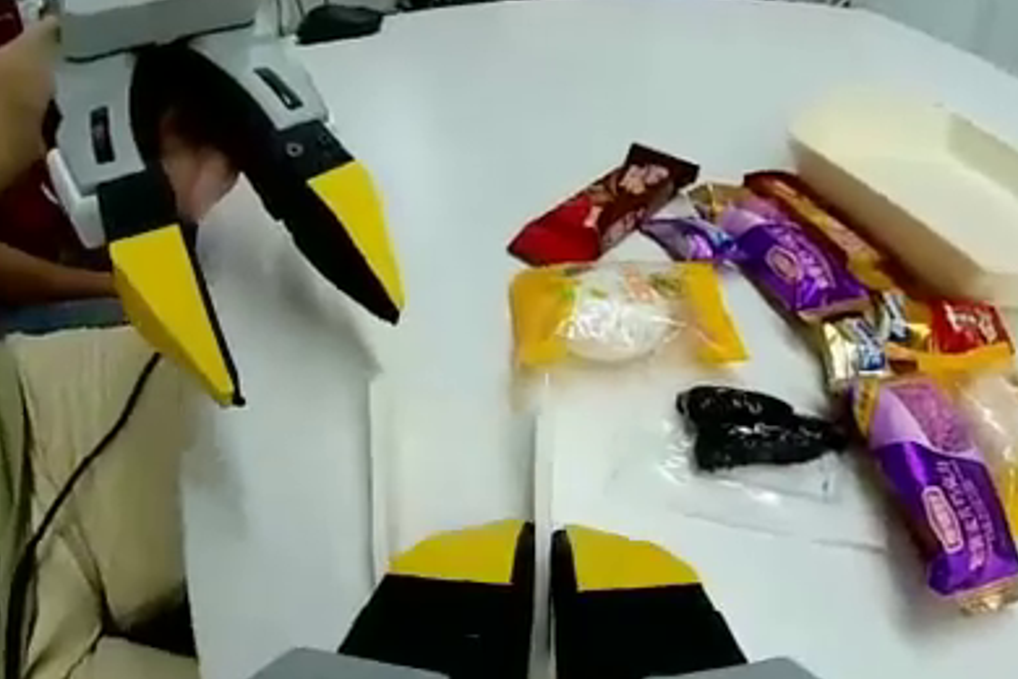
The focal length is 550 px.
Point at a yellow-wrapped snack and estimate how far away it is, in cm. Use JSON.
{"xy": [612, 312], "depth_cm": 16.8}
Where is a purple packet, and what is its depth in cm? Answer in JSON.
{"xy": [792, 267], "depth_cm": 18.4}
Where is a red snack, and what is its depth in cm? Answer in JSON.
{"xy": [604, 210], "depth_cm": 21.8}
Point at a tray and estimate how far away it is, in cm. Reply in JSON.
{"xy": [987, 228], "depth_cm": 23.1}
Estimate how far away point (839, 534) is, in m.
0.117
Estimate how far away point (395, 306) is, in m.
0.149
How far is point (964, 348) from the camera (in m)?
0.156
